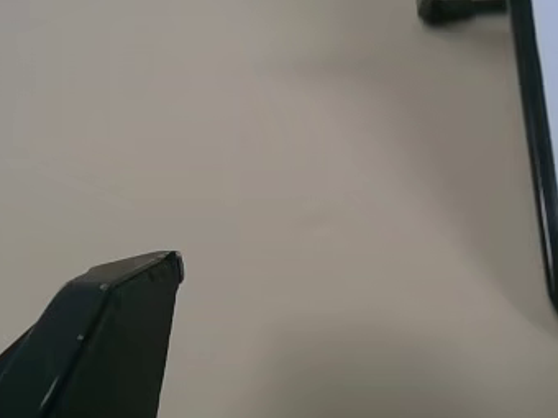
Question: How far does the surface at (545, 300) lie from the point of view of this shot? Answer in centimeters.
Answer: 16.9 cm

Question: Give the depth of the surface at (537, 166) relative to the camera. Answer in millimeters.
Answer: 166 mm

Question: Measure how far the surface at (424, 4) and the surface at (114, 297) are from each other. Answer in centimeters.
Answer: 22.0 cm

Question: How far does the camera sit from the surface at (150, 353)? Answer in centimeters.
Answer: 8.9 cm

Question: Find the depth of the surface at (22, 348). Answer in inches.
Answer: 2.7 in

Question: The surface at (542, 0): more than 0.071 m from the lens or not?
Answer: yes

